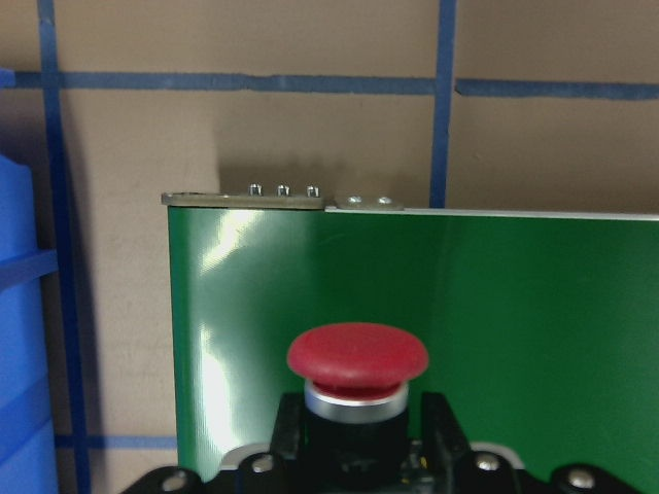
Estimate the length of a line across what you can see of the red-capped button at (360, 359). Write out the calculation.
Physical span ≈ 4.4 cm
Edges: (288, 359), (427, 359)
Apparent span = 427 - 288 = 139 px
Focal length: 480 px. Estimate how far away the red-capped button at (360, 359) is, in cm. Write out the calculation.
Depth = focal length · physical span / apparent span = 480 · 4.4 / 139 = 15.2 cm
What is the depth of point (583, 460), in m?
0.26
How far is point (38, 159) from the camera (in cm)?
30.0
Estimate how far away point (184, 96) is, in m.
0.29
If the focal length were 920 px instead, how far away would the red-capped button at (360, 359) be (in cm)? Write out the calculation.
Depth = focal length · physical span / apparent span = 920 · 4.4 / 139 = 29.1 cm
